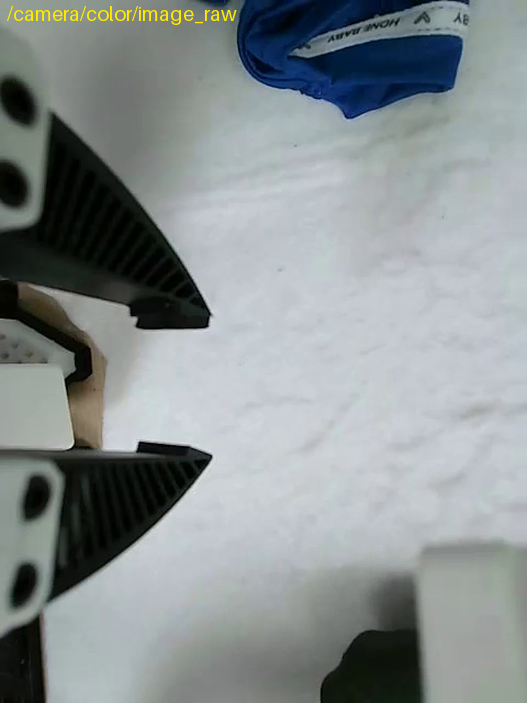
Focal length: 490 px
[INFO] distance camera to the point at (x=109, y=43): 0.257 m
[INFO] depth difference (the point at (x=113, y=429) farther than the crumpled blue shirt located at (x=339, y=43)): 0.058 m
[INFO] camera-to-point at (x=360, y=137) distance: 0.206 m
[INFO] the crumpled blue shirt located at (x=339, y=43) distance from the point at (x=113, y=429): 0.201 m
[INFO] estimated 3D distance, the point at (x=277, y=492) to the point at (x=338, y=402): 0.049 m
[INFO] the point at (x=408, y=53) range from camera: 0.183 m
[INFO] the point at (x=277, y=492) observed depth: 0.219 m
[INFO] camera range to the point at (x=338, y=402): 0.209 m
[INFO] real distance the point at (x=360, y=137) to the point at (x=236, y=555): 0.190 m
